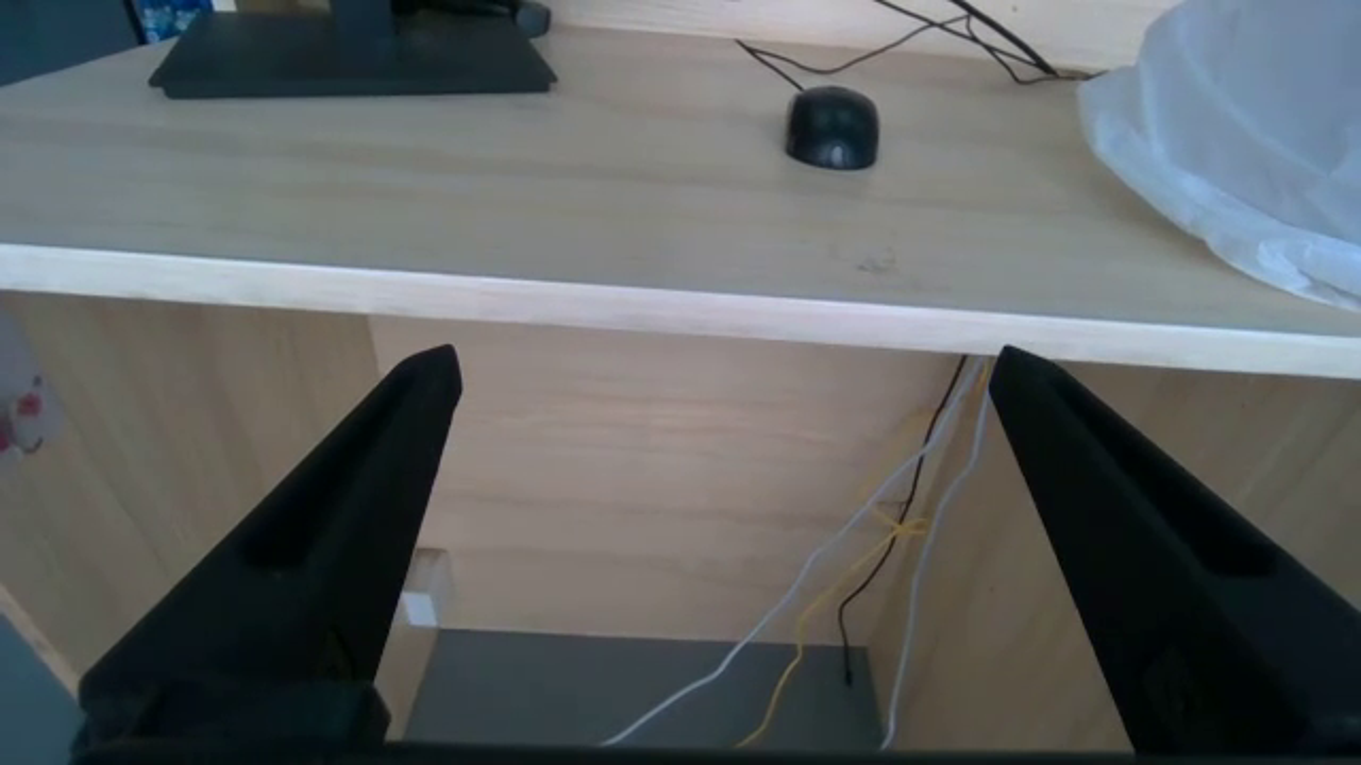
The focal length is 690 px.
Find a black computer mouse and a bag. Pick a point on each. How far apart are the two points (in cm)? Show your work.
Black computer mouse: at (834, 115), depth ≈ 36.3 cm
Bag: at (1221, 124), depth ≈ 30.3 cm
Offset in the image plane ≈ 16.2 cm
Depth offset = 36.3 - 30.3 = 6.0 cm
Total distance = √(offset in the image plane² + depth offset²) = √(16.2² + 6.0²) = 17.3 cm
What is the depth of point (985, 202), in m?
0.344
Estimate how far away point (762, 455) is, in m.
0.907
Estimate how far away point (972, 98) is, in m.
0.491
